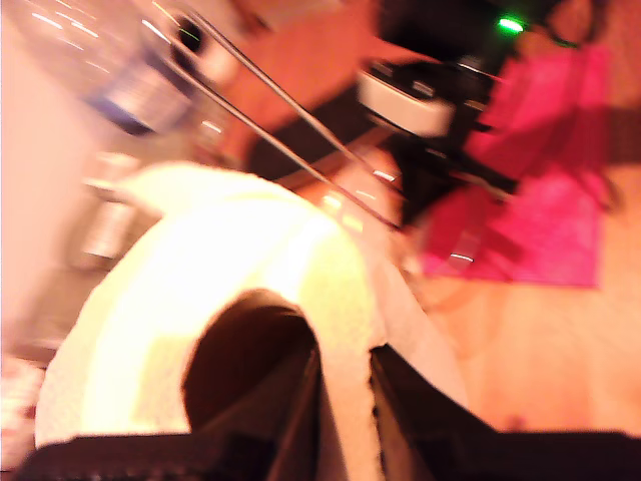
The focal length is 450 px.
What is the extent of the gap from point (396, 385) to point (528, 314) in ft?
1.11

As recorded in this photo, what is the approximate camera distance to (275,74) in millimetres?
719

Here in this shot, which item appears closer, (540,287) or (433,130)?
(433,130)

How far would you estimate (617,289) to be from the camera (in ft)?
1.22

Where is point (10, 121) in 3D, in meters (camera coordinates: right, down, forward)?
(-0.402, -0.157, 0.575)

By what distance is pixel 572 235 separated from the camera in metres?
0.40

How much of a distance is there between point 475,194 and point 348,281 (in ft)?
1.27

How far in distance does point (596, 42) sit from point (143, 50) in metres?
0.55

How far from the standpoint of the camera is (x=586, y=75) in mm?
457

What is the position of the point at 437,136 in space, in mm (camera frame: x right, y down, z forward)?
(86, -86, 356)

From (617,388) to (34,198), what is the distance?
68.6 cm

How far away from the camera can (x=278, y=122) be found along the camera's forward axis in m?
0.66

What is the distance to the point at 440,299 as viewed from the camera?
440mm

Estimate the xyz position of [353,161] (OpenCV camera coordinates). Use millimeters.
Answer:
(32, -105, 563)

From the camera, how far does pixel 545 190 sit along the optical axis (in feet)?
1.41

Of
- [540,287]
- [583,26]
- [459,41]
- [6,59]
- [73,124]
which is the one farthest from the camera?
[73,124]

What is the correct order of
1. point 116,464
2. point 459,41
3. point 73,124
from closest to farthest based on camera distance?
point 116,464, point 459,41, point 73,124

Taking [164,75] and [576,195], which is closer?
[576,195]

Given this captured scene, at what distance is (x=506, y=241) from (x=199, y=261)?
0.37 m

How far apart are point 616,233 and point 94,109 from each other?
26.01 inches

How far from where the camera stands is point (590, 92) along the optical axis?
1.470ft

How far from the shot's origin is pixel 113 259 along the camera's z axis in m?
0.52

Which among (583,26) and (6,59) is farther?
(6,59)
